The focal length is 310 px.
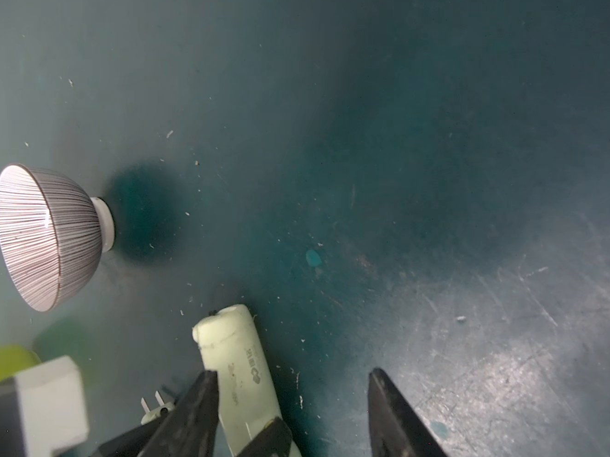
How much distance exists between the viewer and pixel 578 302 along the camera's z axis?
130 mm

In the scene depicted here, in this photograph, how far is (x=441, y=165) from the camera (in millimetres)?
143

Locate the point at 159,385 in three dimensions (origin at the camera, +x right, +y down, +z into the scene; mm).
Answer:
(-134, 134, 282)

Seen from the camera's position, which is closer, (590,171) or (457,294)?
(590,171)

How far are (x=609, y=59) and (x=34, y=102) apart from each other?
0.460 meters

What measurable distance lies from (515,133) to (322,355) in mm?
144

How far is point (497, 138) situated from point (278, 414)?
0.184 m

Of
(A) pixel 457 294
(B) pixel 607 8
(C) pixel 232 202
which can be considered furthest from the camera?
(C) pixel 232 202

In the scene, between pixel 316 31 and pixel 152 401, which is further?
pixel 152 401

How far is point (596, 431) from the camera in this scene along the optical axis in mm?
136

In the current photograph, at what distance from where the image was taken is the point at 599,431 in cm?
13.5

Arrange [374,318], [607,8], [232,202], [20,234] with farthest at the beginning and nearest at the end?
[20,234], [232,202], [374,318], [607,8]

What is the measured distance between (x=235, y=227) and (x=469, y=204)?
13.5 centimetres

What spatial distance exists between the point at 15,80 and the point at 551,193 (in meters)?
0.503

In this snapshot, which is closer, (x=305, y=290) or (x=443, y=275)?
(x=443, y=275)

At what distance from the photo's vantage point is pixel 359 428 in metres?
0.188

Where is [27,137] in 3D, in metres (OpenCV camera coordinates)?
(-0.326, -0.100, 0.338)

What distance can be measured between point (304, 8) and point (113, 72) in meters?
0.181

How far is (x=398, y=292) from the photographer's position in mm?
163

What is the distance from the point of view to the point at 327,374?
0.627ft

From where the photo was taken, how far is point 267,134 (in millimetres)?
183

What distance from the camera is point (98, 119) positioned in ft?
0.861

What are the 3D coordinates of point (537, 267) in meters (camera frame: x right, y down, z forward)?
(0.095, 0.015, 0.134)
